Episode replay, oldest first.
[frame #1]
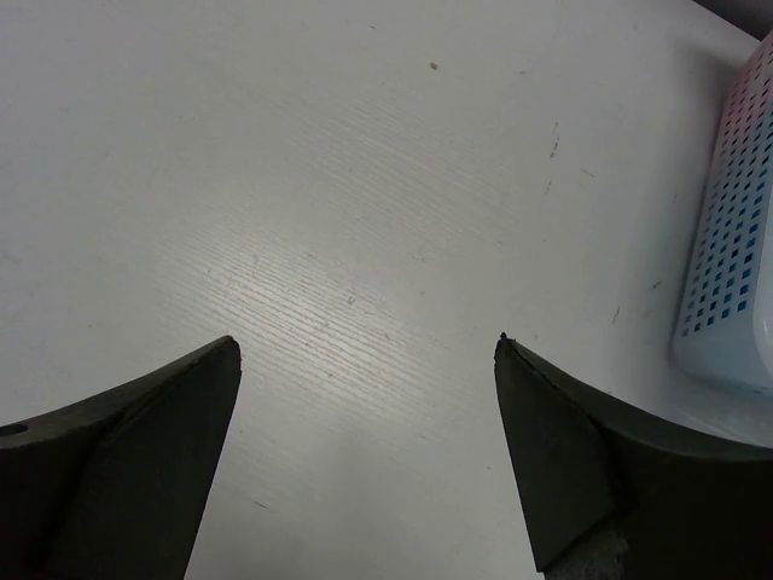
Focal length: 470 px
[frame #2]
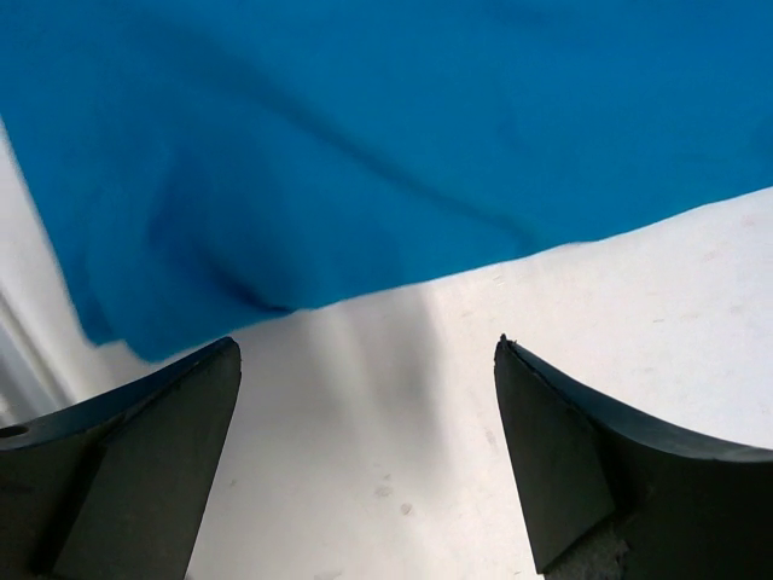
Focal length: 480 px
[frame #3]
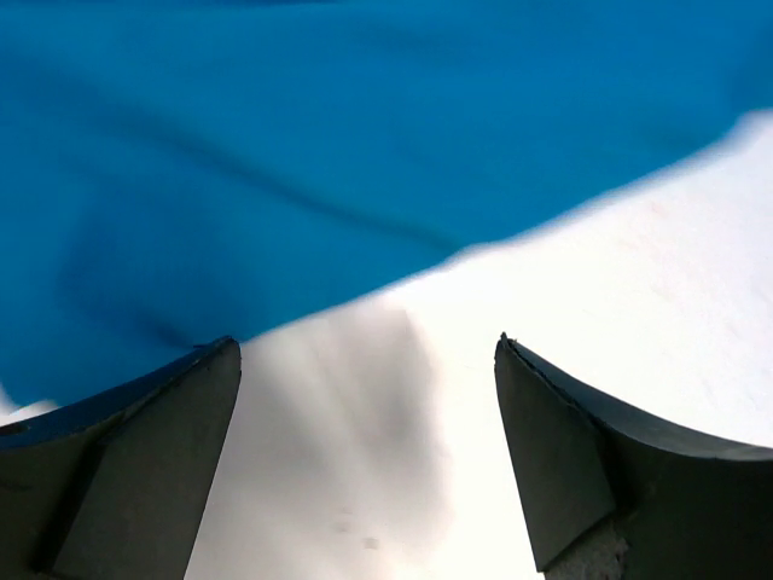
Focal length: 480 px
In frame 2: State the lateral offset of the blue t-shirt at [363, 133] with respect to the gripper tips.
It's 0.3 centimetres left.
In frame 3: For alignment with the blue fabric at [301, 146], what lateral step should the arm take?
Maybe 2.7 centimetres left.
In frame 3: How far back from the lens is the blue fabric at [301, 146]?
The depth is 18.1 centimetres.
